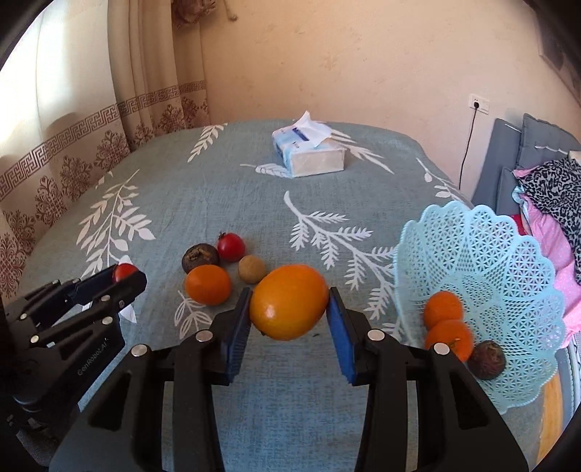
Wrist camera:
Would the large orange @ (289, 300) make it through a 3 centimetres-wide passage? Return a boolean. false
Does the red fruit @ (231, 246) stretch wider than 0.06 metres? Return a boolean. false
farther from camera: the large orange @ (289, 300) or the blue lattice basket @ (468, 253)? The blue lattice basket, it's more distant.
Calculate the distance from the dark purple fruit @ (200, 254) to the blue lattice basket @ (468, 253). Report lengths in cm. ~30 centimetres
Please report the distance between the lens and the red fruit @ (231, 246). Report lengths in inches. The depth is 9 inches.
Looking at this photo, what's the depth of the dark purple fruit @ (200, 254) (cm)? Close to 21 centimetres.
